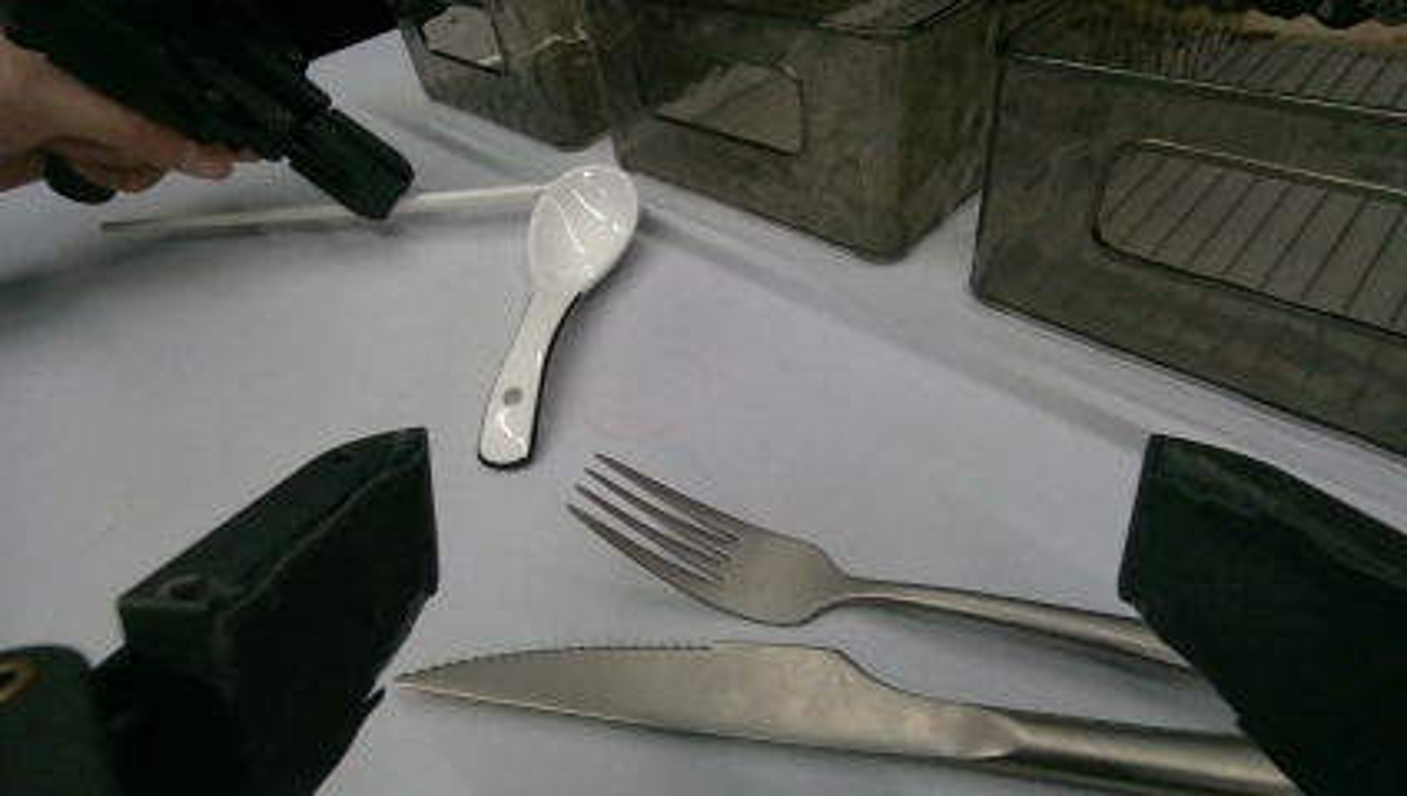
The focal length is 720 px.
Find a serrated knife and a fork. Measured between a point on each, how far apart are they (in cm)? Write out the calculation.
Serrated knife: at (735, 688), depth ≈ 14.9 cm
Fork: at (758, 572), depth ≈ 16.7 cm
Difference in the image plane ≈ 2.0 cm
Depth difference = 16.7 − 14.9 = 1.8 cm
Distance = √(difference in the image plane² + depth difference²) = √(2.0² + 1.8²) = 2.7 cm
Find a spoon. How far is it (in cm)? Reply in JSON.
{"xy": [589, 203], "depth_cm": 27.2}
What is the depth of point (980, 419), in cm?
19.0
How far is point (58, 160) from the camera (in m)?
0.293
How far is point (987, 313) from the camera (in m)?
0.219
